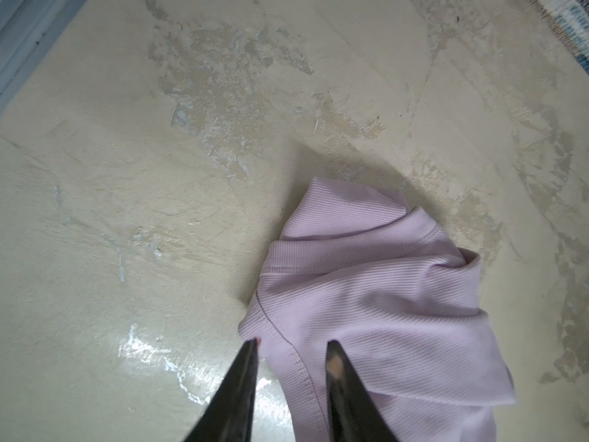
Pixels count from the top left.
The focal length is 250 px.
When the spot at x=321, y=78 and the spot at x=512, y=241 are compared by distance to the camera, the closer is the spot at x=321, y=78.
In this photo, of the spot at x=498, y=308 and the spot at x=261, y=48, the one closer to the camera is the spot at x=261, y=48.
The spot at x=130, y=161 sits 18.4 centimetres from the camera.
